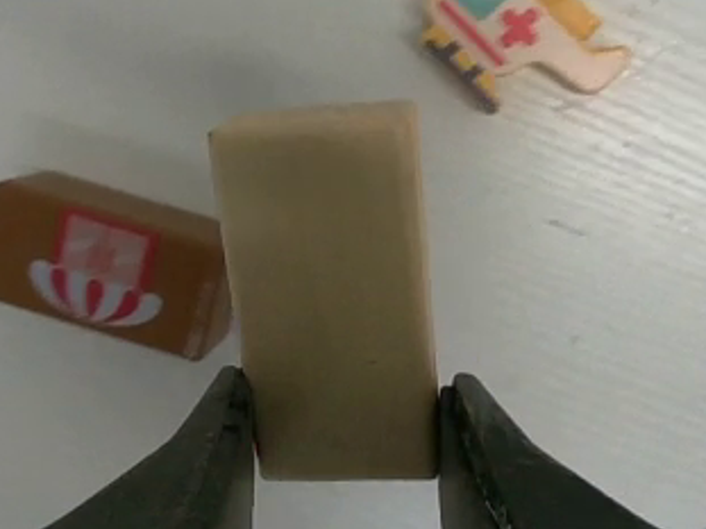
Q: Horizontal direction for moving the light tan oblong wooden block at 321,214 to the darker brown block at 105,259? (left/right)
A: Left
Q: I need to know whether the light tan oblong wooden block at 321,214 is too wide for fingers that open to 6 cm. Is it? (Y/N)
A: N
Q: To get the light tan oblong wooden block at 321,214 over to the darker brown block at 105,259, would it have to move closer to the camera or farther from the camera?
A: Farther
